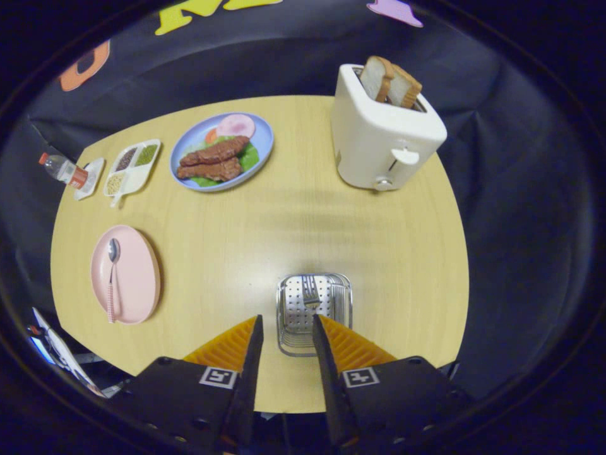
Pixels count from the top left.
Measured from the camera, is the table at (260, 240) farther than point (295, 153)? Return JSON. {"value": false}
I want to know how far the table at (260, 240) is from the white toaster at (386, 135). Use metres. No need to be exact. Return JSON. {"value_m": 0.25}
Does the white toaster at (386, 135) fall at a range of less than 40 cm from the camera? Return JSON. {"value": true}
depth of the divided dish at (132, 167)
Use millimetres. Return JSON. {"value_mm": 328}
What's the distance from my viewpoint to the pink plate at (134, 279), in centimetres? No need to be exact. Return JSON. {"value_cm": 27}
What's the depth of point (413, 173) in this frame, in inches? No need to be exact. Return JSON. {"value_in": 11}
